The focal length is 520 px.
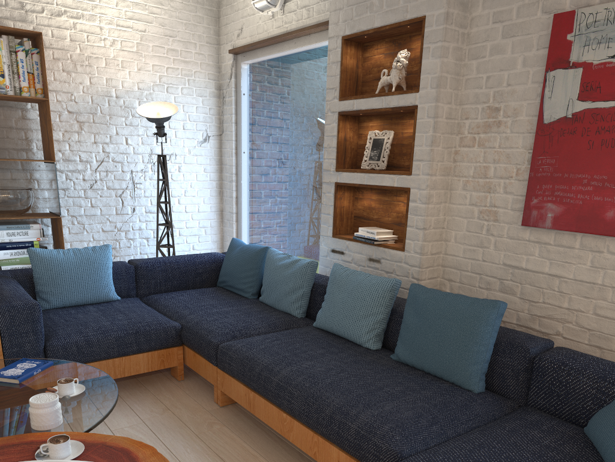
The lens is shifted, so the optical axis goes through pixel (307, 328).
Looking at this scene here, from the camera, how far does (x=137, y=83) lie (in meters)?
4.45

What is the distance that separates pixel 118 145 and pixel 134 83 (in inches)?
20.9

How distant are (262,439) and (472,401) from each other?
1.09 m

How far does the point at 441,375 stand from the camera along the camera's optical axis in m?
2.45

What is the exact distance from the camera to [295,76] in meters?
4.14

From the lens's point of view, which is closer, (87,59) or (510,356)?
(510,356)

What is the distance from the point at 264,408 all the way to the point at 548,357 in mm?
1340

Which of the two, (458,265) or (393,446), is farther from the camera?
(458,265)

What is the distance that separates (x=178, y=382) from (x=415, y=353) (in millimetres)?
1606

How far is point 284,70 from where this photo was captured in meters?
4.24

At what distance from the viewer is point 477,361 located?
233 cm

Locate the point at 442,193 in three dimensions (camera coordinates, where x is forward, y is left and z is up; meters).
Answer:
(3.00, -0.77, 0.77)

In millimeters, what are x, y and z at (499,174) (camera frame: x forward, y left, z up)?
(2758, -1011, 810)

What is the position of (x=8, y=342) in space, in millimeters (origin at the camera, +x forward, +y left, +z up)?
(2721, 1556, -72)

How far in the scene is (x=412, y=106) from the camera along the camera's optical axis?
2.93 meters

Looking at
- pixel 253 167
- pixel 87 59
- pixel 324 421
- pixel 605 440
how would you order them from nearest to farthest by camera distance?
1. pixel 605 440
2. pixel 324 421
3. pixel 87 59
4. pixel 253 167

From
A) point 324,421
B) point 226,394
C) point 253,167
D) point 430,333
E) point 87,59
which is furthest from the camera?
point 253,167

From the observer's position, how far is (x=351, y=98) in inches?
130

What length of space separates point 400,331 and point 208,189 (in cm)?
312

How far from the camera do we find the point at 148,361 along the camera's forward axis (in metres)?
3.23

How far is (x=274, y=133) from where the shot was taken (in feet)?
14.7

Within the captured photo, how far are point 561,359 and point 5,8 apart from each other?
172 inches

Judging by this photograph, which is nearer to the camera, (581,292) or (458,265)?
(581,292)
